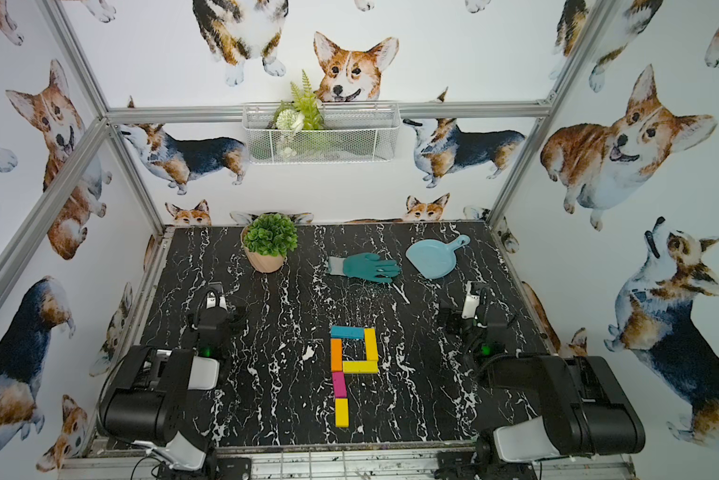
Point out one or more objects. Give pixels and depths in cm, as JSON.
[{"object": "orange long block", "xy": [336, 344], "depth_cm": 95.0}, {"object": "small yellow block", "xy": [341, 404], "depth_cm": 84.1}, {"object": "magenta block", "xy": [339, 380], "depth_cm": 87.6}, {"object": "green potted plant", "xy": [266, 243], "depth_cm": 97.5}, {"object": "teal rubber glove", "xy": [376, 268], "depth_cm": 110.3}]
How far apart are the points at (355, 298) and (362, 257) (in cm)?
15.1
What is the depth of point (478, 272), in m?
1.110
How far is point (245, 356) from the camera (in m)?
0.931
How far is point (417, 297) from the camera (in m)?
1.054
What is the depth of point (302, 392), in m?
0.871
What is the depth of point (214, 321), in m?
0.729
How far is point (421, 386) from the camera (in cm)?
88.2
